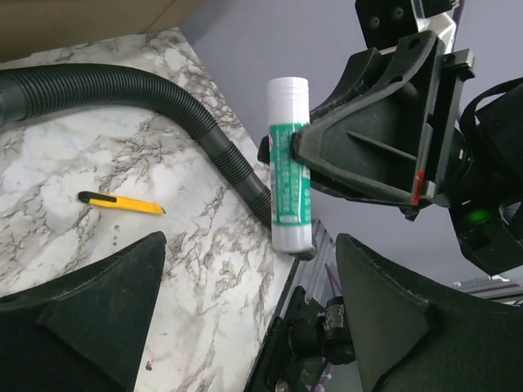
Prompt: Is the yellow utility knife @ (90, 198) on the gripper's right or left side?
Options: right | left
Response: left

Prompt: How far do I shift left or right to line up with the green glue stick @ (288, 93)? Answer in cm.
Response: 1.8 centimetres right.

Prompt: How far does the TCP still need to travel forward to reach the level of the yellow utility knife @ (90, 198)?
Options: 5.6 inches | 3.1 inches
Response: 5.6 inches

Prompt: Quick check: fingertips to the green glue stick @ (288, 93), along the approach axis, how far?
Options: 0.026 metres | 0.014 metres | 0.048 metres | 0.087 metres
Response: 0.048 metres

